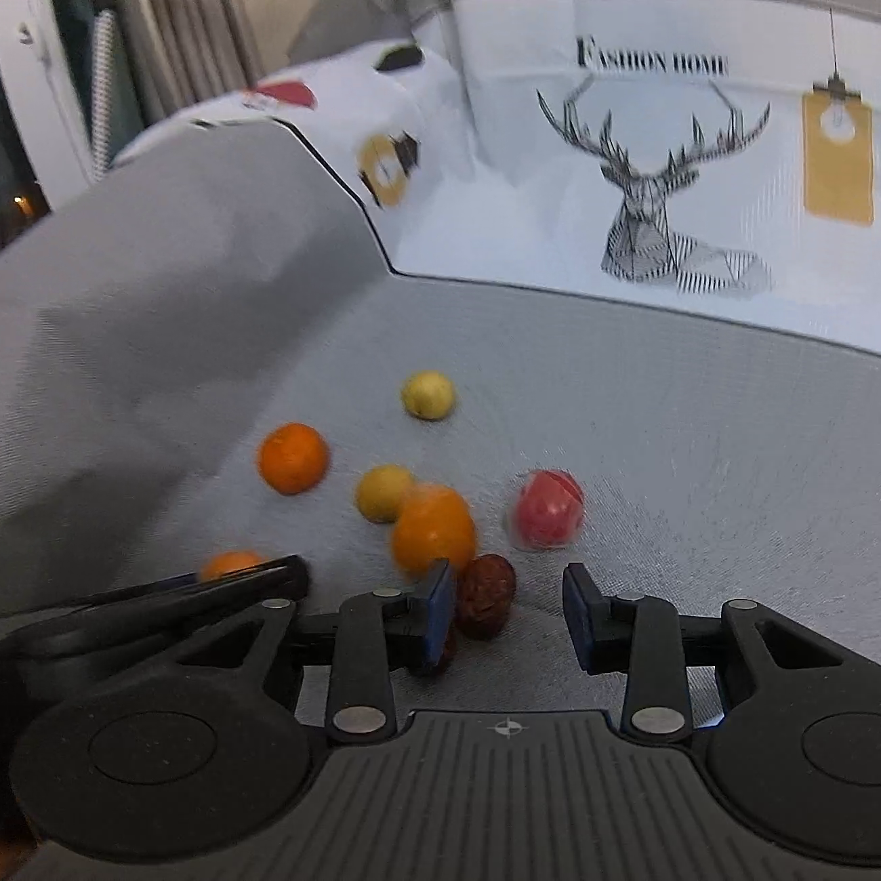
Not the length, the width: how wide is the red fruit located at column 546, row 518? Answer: approx. 2.8 centimetres
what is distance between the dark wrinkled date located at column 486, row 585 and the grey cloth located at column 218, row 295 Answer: approx. 20.4 centimetres
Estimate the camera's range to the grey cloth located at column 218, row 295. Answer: approx. 23.2 centimetres
